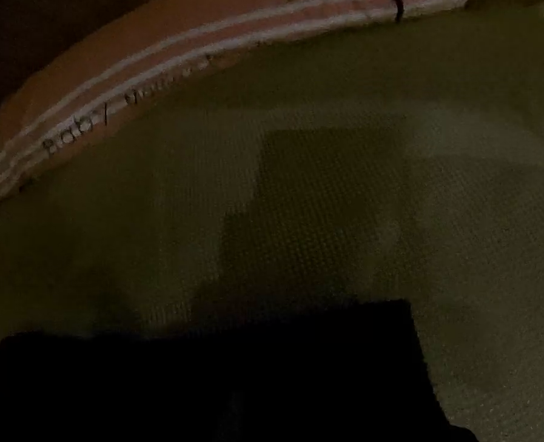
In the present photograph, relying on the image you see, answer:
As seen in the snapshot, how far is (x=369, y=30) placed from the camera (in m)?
0.372

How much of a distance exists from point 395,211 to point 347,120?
10.0cm

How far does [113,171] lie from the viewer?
34.5cm

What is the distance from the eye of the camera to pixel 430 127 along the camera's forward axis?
9.38 inches

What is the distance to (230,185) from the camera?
26.0 cm

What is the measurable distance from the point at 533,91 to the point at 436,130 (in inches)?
4.26

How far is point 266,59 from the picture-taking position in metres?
0.384

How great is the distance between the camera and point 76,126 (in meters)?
0.376

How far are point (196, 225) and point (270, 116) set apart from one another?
118 millimetres

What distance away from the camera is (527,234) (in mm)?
161

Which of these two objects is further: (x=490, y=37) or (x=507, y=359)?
(x=490, y=37)

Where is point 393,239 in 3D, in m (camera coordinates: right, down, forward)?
(0.062, 0.009, 0.186)

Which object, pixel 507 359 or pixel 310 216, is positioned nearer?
pixel 507 359

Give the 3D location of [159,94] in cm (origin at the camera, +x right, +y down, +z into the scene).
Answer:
(-12.3, -14.1, 38.0)

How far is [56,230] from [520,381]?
15.03 inches

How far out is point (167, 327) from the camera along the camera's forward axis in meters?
0.198

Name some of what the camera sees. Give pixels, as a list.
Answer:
- pants [234, 384]

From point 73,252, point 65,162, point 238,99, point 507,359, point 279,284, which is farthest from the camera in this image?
point 65,162
